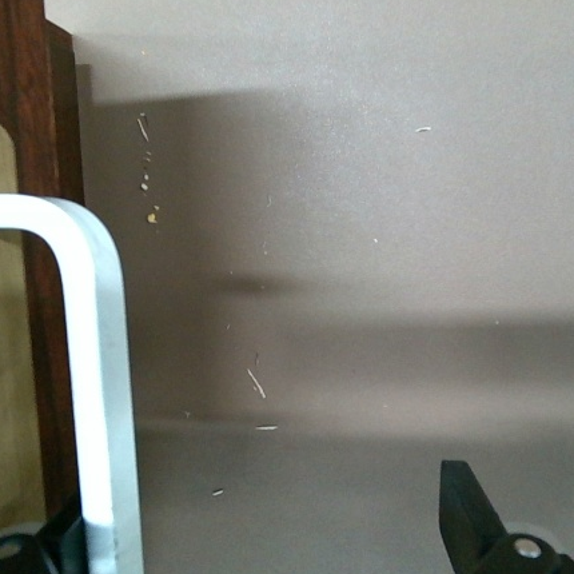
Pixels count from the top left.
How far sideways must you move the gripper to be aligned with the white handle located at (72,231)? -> Left 4 centimeters.
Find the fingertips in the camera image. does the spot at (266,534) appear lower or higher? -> Lower.
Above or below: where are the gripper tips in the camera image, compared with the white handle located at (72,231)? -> Below.
